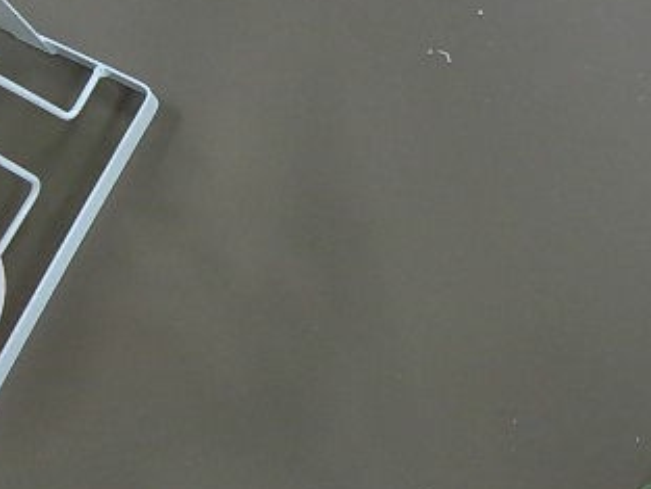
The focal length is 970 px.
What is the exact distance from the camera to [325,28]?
1.404 feet

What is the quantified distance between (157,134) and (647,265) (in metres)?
0.216

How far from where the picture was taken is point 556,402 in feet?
1.283

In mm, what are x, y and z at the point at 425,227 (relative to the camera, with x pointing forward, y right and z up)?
(408, 42, 7)

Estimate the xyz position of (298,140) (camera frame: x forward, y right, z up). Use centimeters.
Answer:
(41.9, -1.2, 4.5)

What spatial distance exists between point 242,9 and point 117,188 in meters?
0.097

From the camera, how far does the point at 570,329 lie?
396mm

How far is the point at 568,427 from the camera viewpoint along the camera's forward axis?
0.389m

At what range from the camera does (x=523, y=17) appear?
42.2cm

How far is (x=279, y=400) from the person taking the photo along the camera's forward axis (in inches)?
15.74

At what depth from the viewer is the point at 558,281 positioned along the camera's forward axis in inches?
15.72

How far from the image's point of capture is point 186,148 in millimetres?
422

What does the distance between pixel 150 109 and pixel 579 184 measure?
0.614 feet

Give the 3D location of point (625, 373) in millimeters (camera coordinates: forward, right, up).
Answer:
(391, 121, -52)

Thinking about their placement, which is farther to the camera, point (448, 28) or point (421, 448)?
point (448, 28)

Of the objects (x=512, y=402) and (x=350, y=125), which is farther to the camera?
(x=350, y=125)

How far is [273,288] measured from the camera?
408mm

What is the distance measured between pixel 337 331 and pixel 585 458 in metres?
0.110

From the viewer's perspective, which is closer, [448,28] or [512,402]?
[512,402]

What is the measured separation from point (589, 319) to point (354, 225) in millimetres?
104

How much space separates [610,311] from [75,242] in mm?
225
